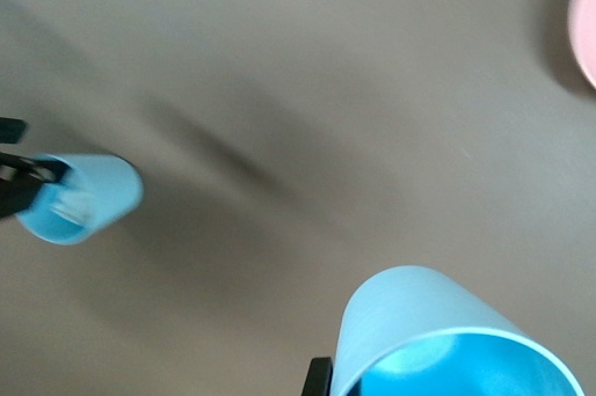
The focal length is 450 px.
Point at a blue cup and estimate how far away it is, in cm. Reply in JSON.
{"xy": [101, 189], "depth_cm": 38.4}
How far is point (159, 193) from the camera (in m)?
0.449
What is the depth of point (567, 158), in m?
0.395
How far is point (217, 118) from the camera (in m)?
0.421
